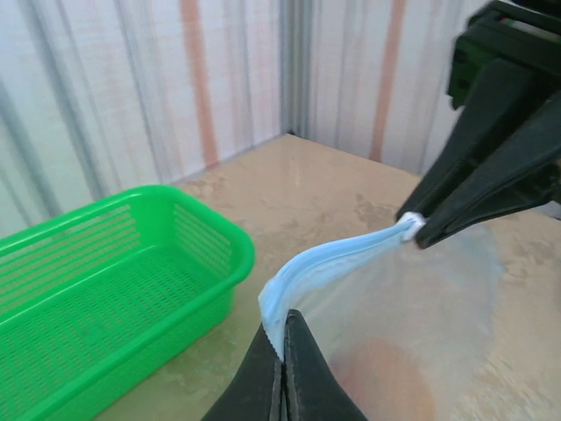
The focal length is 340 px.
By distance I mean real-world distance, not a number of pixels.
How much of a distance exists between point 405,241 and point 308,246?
1.336 ft

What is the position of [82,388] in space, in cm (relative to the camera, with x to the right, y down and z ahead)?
(-15.8, 14.7, 27.4)

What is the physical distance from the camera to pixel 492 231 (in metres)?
0.577

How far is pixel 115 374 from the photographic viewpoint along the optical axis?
314 millimetres

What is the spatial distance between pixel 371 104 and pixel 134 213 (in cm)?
59.7

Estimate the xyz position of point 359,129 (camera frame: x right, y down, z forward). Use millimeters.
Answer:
(212, -202, 874)

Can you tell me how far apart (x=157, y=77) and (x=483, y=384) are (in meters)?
0.689

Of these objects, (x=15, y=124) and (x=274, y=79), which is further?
(x=274, y=79)

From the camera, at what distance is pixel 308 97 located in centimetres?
93.2

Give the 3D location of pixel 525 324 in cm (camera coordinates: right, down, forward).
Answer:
(31.0, 14.4, 42.2)

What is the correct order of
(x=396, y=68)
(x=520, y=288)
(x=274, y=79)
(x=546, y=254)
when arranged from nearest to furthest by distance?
1. (x=520, y=288)
2. (x=546, y=254)
3. (x=396, y=68)
4. (x=274, y=79)

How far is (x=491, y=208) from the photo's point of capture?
15.5 centimetres

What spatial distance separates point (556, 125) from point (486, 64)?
4.3 centimetres

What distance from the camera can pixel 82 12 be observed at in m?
0.520

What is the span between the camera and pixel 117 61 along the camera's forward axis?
0.583m

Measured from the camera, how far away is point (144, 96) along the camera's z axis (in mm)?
642

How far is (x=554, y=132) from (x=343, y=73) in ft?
2.557

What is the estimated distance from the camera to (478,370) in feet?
1.223

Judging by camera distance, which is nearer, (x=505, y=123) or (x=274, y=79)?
(x=505, y=123)

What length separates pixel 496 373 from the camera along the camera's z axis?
0.371 meters

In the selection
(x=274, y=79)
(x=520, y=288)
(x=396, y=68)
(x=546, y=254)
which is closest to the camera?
(x=520, y=288)

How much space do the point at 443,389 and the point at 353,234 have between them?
272 mm

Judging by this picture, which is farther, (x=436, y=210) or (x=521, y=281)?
(x=521, y=281)
